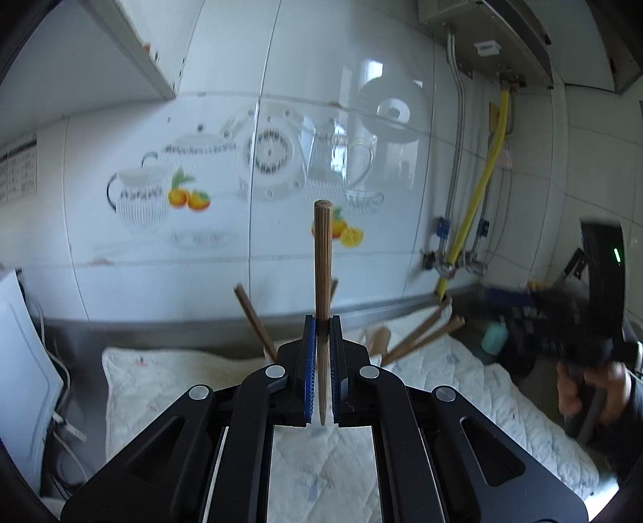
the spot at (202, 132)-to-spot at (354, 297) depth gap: 20.7 cm
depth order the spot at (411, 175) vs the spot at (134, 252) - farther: The spot at (411, 175)
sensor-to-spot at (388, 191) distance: 43.1 cm
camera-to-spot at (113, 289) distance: 29.9 cm
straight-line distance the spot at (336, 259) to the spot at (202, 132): 30.4 cm
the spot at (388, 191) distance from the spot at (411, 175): 6.6 cm
